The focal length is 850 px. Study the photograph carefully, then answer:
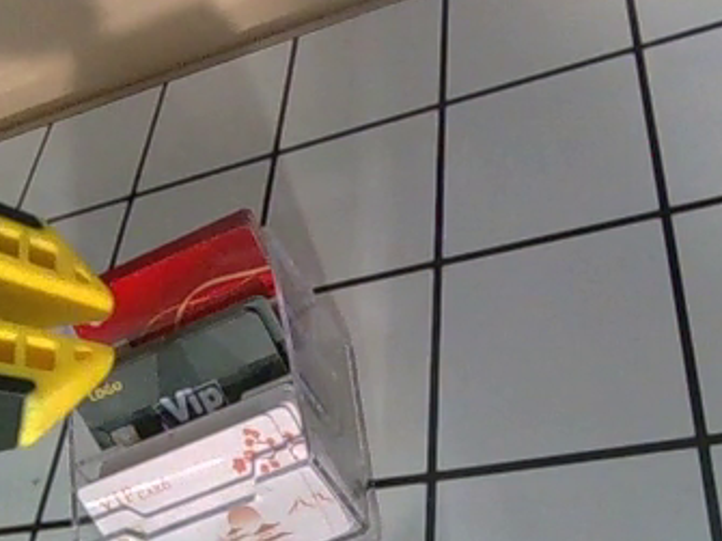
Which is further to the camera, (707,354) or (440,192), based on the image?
(440,192)

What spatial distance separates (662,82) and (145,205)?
295mm

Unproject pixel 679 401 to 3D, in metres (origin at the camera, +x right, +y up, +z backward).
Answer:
(0.112, -0.046, -0.291)

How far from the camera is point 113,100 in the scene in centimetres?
59.4

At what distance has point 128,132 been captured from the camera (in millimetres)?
561

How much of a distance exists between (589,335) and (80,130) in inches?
15.89

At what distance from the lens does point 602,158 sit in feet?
1.209

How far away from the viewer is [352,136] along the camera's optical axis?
1.495ft

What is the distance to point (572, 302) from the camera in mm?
335

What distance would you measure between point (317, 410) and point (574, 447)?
95mm

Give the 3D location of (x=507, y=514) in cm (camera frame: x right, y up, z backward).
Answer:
(5.2, -8.7, -29.8)

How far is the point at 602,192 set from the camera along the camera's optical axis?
1.174ft

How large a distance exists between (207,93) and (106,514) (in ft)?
0.972

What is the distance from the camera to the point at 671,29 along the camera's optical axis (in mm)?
392

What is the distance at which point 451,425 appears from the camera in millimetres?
330

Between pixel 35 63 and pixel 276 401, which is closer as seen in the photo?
pixel 276 401

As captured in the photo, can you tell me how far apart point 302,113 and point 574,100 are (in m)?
0.161

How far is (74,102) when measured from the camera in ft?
2.053

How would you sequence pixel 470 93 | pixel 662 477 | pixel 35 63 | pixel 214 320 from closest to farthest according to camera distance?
pixel 662 477 → pixel 214 320 → pixel 470 93 → pixel 35 63

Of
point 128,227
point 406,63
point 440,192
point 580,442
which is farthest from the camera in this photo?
point 128,227

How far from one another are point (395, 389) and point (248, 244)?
84mm

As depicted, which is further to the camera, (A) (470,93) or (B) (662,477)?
(A) (470,93)

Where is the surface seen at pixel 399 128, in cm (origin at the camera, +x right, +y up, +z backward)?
(2.1, 7.3, -44.2)
